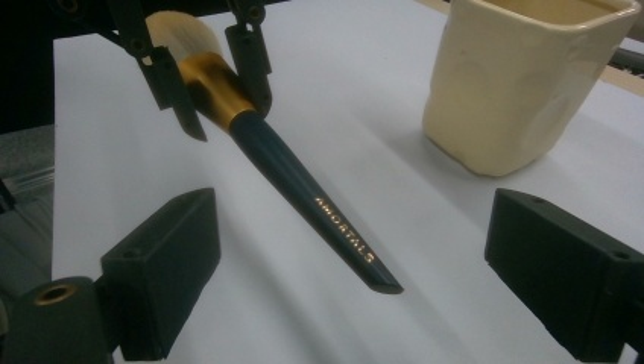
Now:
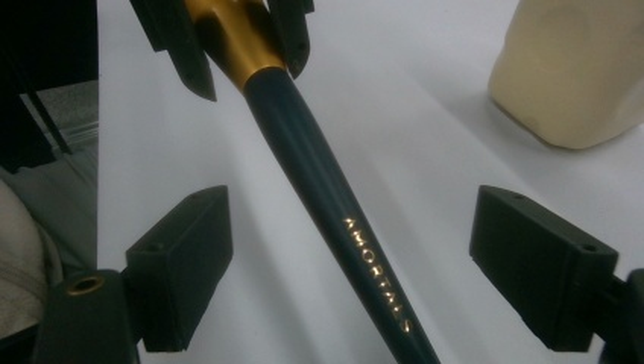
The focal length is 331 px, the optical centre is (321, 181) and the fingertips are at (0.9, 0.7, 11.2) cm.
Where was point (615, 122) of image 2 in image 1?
[525, 151]
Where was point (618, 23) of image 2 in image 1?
[510, 73]
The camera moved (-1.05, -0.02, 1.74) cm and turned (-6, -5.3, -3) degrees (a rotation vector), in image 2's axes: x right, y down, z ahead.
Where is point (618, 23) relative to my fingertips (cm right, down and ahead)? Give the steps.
In image 1: (510, 73)
Lens distortion: small
With the camera's turn undone = (510, 73) rotated by (6, 5.3, 3) degrees = (569, 37)
Disparity in x = 569 - 618 = -49 px
Pixels from centre = 569 - 321 = 248 px
Depth = (focal length * move right - pixels from centre * move ahead) / disparity = (331 * (-1.05) - 248 * 1.74) / (-49) = (-347.55 - 431.52) / (-49) = -779.07 / (-49) = 15.9 cm
Right of the camera: about 14.4 cm
Down from the camera: about -7.7 cm
From the fingertips = (right, down, depth) - fingertips = (14.4, -7.7, 15.9) - (0.9, 0.7, 11.2) = (13.5, -8.4, 4.7) cm
Between the fingers? no
